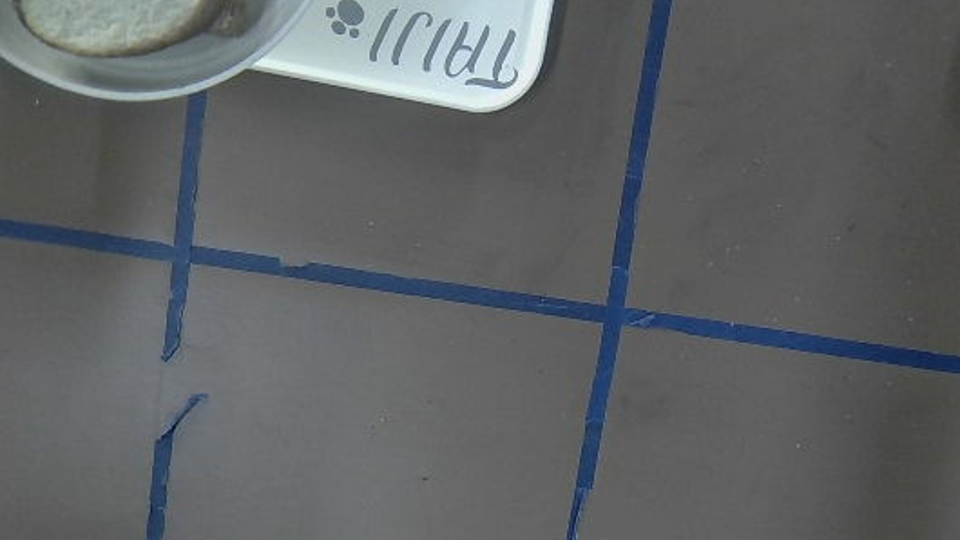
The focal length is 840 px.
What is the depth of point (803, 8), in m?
0.456
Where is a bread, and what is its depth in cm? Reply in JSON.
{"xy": [86, 4], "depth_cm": 33.6}
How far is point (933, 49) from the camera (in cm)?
45.9
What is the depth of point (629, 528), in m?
0.497
